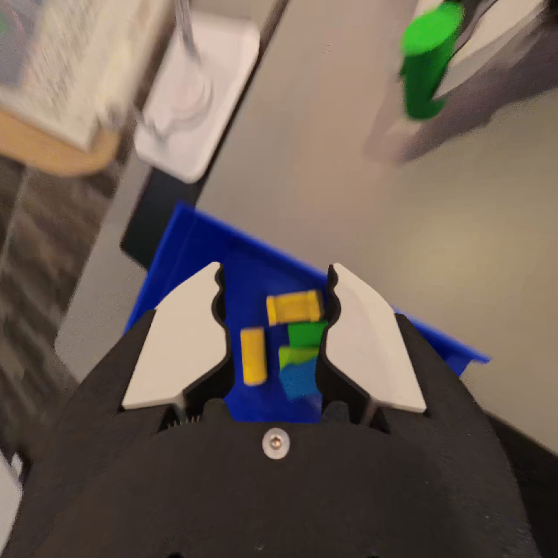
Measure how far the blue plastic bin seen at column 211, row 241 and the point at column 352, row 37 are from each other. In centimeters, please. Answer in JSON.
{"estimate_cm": 29.7}

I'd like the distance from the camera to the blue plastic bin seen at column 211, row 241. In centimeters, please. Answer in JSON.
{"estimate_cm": 29.3}

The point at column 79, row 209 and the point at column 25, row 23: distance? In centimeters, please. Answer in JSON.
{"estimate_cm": 192.2}

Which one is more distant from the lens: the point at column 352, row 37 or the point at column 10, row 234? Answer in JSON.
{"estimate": "point at column 10, row 234"}

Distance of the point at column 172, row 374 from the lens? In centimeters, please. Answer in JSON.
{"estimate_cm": 6.7}

